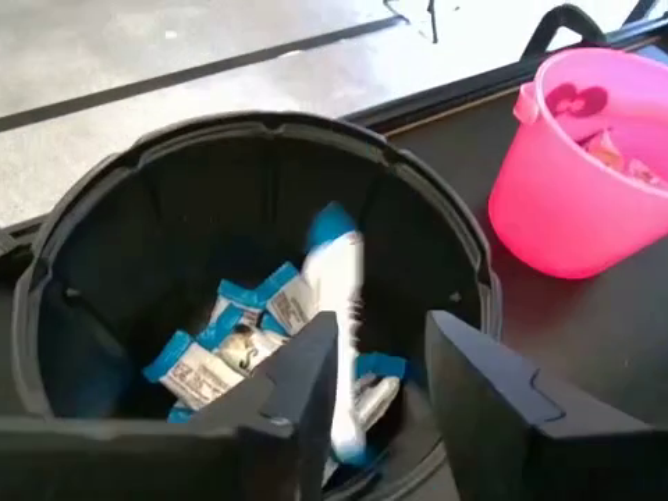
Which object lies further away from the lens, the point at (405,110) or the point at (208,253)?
The point at (405,110).
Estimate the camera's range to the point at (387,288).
Approximately 10.3 inches.
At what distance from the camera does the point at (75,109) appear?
Approximately 59.5 inches.
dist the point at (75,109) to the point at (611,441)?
Approximately 70.7 inches.
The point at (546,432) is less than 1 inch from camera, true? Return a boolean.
False
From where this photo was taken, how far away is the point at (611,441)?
Approximately 1.8 inches.
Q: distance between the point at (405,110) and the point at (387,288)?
Approximately 9.1 inches.
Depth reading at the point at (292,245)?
Approximately 10.8 inches.
